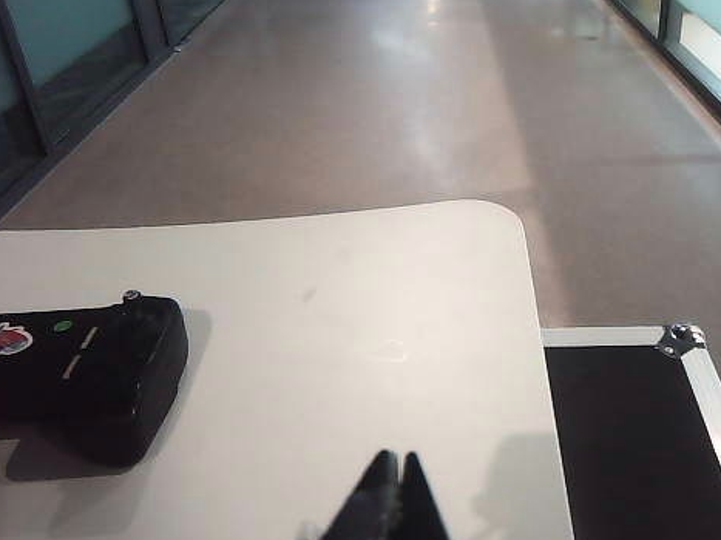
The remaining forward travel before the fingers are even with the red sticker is 24.2 cm.
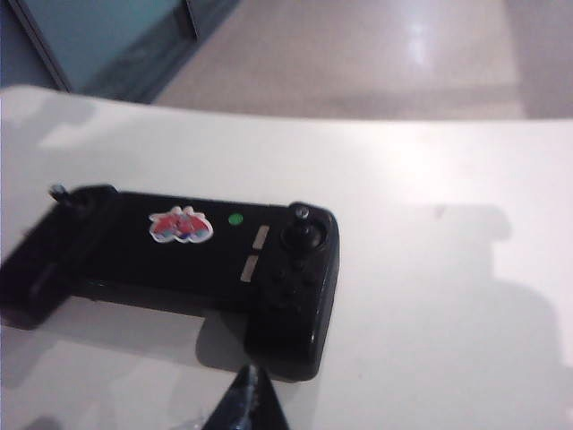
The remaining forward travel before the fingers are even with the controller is 14.9 cm.
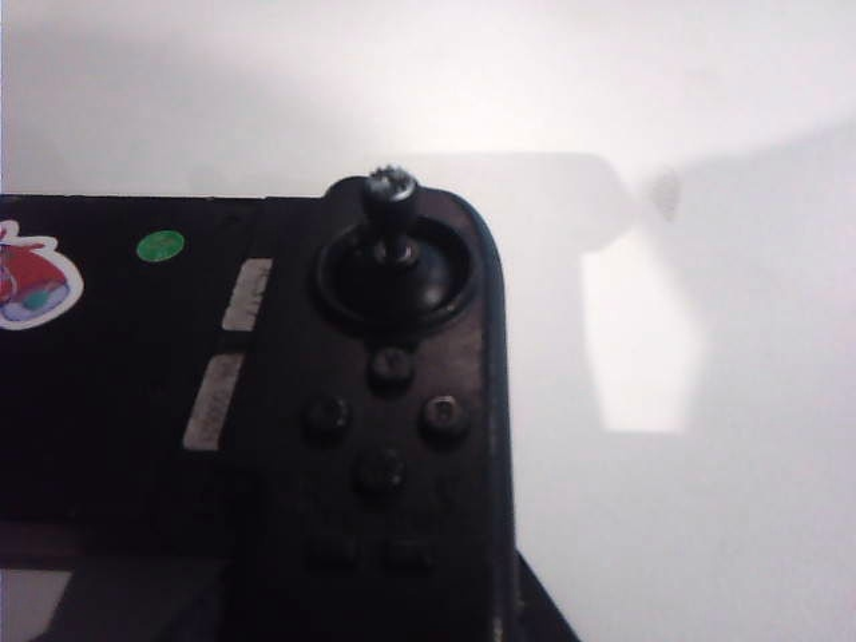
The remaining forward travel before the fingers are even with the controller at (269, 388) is 1.1 cm.
